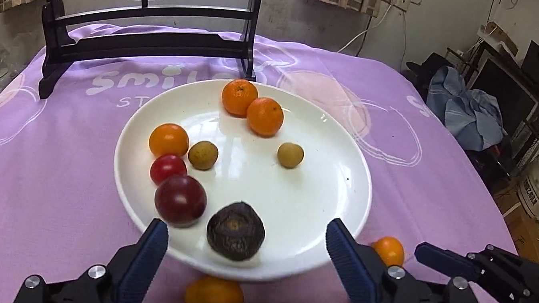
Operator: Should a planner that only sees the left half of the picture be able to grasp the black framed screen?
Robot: Yes.
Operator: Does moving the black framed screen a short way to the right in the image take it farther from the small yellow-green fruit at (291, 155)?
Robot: No.
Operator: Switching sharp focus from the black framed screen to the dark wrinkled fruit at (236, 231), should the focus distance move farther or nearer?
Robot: Nearer.
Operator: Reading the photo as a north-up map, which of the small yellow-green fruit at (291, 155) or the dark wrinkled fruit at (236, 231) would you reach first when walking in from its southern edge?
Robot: The dark wrinkled fruit.
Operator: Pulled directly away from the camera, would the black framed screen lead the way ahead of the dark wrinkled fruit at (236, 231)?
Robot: Yes.
